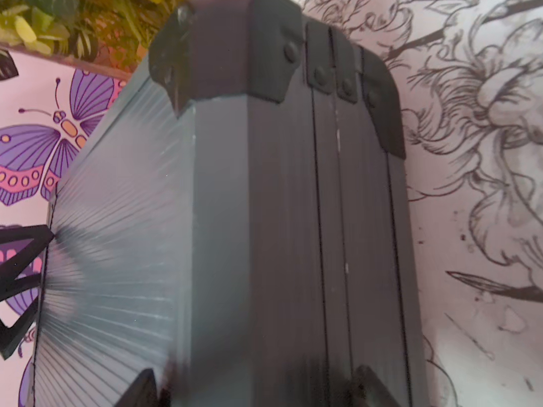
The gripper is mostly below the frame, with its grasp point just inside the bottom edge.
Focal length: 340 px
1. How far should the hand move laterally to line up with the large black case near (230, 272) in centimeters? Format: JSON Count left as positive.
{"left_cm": 0.6}
